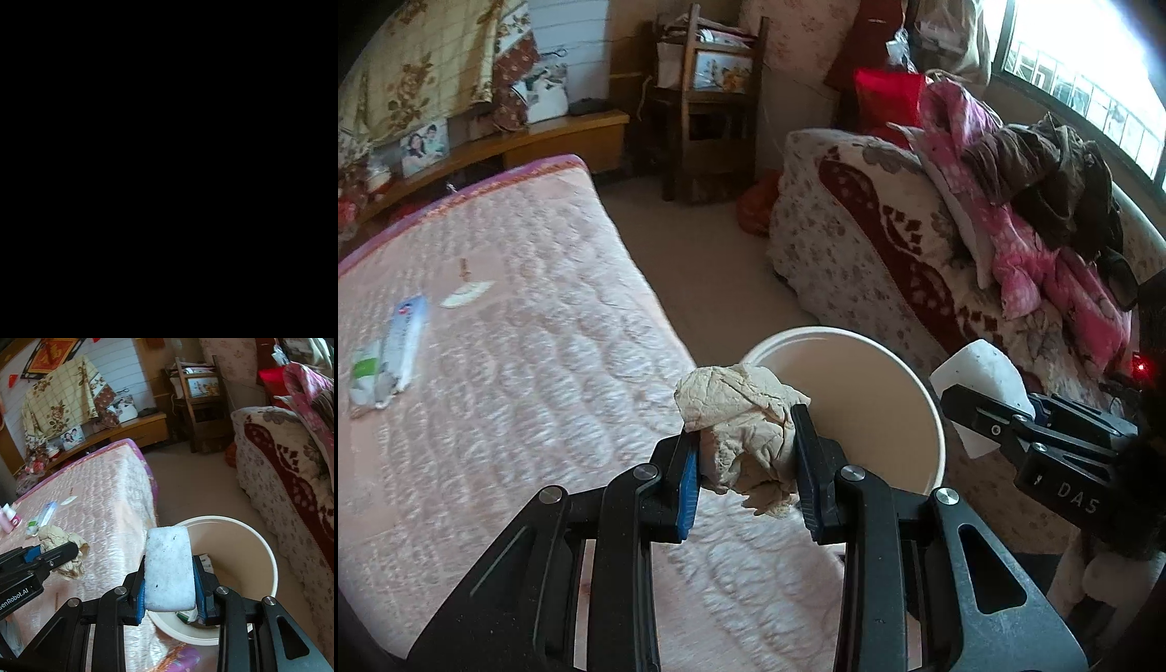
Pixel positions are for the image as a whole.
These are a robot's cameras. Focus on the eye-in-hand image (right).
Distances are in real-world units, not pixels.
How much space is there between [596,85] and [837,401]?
165.4cm

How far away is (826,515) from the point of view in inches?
2.52

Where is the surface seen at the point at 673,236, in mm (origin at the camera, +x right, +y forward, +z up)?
(-276, 1125, 379)

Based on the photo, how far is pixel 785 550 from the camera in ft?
0.494

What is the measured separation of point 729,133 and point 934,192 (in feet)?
3.468

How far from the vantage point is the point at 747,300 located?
949mm

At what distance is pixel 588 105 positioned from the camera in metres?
1.042

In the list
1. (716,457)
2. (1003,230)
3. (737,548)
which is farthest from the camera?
(1003,230)

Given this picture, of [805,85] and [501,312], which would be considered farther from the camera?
[805,85]

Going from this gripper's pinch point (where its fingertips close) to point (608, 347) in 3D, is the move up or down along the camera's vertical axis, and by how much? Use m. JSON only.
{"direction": "up", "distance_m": 0.028}

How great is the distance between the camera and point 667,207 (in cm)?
127.0

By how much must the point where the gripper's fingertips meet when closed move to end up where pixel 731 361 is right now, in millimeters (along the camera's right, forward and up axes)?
(-40, 666, -24)

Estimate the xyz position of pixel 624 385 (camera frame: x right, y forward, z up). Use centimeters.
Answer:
(-8.4, 20.5, -3.3)

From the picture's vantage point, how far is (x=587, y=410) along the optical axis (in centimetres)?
18.8

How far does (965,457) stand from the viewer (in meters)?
0.546

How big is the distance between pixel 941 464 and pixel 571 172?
699mm

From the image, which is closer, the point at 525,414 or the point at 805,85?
the point at 525,414

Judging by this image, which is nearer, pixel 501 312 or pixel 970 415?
pixel 970 415

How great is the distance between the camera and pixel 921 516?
0.197ft

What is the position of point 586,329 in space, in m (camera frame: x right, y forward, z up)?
(-0.128, 0.231, 0.007)

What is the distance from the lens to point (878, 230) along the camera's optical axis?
573mm

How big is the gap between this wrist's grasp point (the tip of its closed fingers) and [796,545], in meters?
0.092

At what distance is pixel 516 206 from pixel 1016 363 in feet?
2.749

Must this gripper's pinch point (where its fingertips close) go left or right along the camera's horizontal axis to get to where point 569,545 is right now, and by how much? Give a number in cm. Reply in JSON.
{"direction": "left", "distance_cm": 4.1}

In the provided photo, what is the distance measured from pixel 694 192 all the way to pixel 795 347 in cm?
109.8

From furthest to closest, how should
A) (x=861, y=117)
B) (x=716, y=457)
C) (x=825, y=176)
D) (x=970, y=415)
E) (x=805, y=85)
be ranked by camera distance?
1. (x=805, y=85)
2. (x=861, y=117)
3. (x=825, y=176)
4. (x=970, y=415)
5. (x=716, y=457)

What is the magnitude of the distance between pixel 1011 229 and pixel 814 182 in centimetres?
46.6
